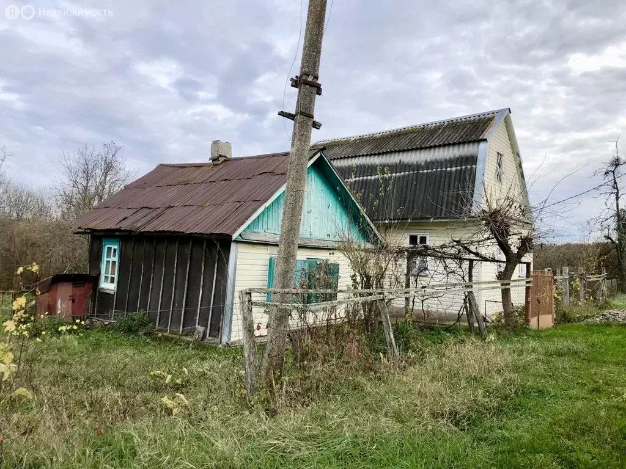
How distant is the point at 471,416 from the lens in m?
4.38

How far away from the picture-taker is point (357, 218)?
1307cm

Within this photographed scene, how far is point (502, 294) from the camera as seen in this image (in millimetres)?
10016

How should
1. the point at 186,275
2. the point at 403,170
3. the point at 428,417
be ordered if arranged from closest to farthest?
the point at 428,417, the point at 186,275, the point at 403,170

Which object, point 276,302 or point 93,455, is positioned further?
point 276,302

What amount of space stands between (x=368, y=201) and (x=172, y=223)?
28.4 ft

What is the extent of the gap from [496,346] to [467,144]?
30.7ft

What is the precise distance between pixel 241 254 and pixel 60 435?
608 cm

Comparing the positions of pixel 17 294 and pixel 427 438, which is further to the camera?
pixel 17 294

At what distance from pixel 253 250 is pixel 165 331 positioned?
9.90 feet

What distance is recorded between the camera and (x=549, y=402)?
4836mm

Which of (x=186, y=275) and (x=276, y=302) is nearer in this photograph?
(x=276, y=302)

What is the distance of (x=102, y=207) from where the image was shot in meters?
13.7

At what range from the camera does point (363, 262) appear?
8.03 m

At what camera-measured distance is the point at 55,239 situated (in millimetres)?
20094

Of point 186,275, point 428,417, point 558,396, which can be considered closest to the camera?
point 428,417

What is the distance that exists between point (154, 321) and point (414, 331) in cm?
652

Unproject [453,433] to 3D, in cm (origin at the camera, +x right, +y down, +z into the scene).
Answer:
(137, 194, 402)

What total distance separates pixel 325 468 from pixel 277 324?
6.73 feet

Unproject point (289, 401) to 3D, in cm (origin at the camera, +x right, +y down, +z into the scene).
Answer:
(-27, 189, 464)

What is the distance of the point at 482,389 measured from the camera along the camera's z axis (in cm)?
488

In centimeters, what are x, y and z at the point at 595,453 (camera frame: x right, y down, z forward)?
(246, 191, 359)

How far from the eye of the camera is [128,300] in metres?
11.4
